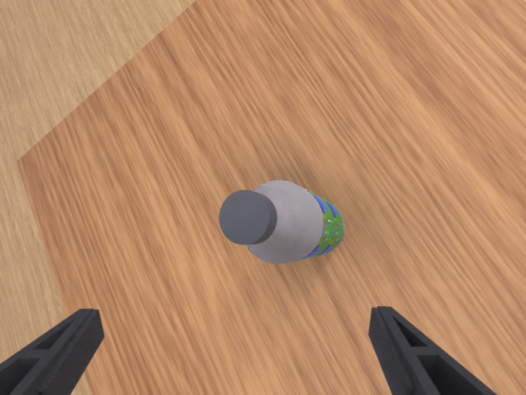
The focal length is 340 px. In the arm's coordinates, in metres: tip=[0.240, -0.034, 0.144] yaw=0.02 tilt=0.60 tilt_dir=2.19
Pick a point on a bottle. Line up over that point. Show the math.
Bottle: at (289, 220)
Spot straight below the gripper: (341, 266)
Error right in the image ≈ -0.006 m
Error up in the image ≈ 0.039 m
Image right, in the arm's axes = (cos(yaw), sin(yaw)) = (cos(0.02), sin(0.02)) = (1.000, 0.020)
Image up, in the arm's axes = (-sin(yaw), cos(yaw)) = (-0.020, 1.000)
Move = error right × image right + error up × image up = -0.006 × (1.000, 0.020) + 0.039 × (-0.020, 1.000) = (-0.007, 0.039) m
Target = tip + move = (0.240, -0.034) + (-0.007, 0.039) = (0.233, 0.005) m
Distance to move = √((-0.007)² + 0.039²) = 0.040 m
Lined up to begin with (within 0.02 m)? 0.040 ≥ 0.02, so no
